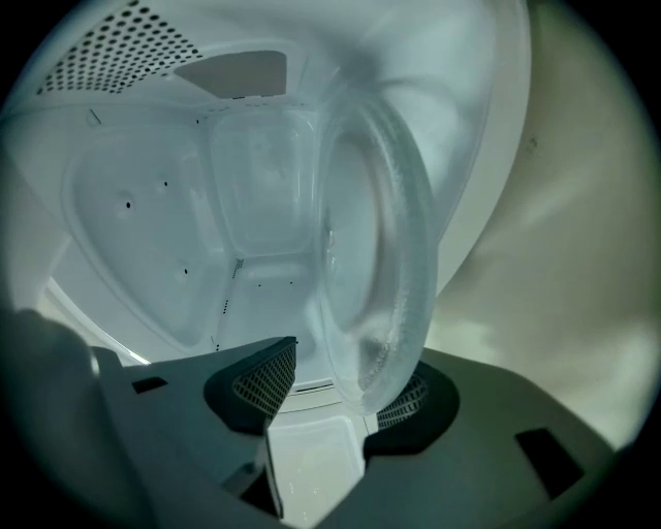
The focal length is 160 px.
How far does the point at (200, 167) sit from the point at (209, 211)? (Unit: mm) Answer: 71 millimetres
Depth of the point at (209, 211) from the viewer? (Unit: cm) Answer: 21.5 centimetres
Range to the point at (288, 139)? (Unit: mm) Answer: 197 millimetres
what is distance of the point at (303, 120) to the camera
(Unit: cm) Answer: 18.1 centimetres
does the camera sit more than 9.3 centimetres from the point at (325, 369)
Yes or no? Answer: yes
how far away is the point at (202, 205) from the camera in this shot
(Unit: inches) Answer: 7.9 inches
